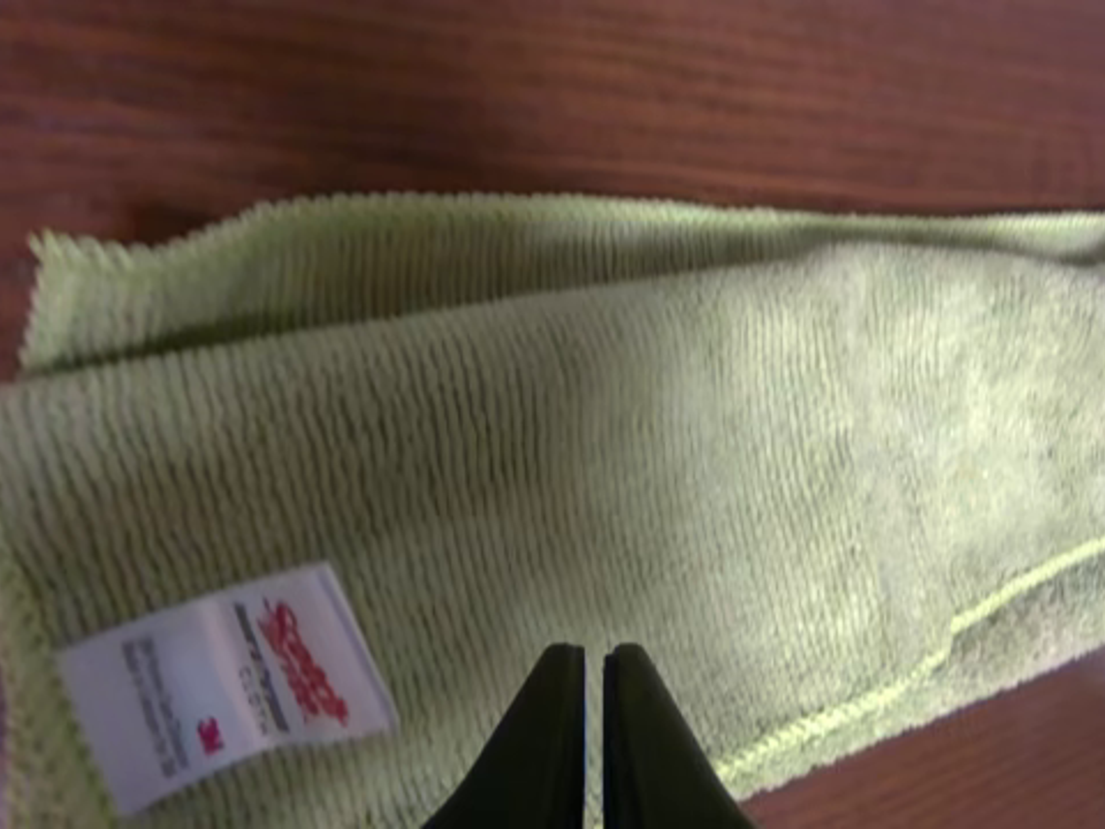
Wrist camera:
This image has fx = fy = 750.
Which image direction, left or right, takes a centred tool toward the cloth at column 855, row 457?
Right.
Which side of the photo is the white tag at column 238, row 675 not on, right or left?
Right.
